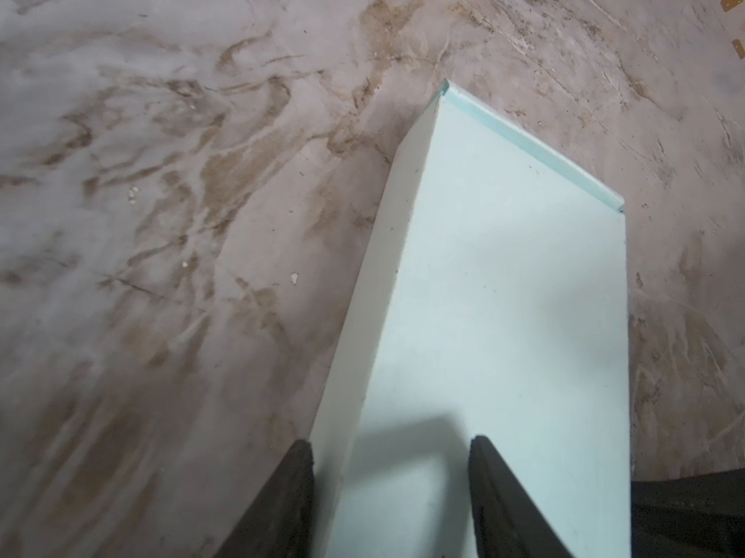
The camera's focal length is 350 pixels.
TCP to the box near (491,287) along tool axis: 4.0 centimeters
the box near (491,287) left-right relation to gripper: right
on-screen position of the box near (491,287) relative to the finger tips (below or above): above
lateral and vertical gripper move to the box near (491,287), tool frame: 3.5 centimeters to the right, 2.8 centimeters up
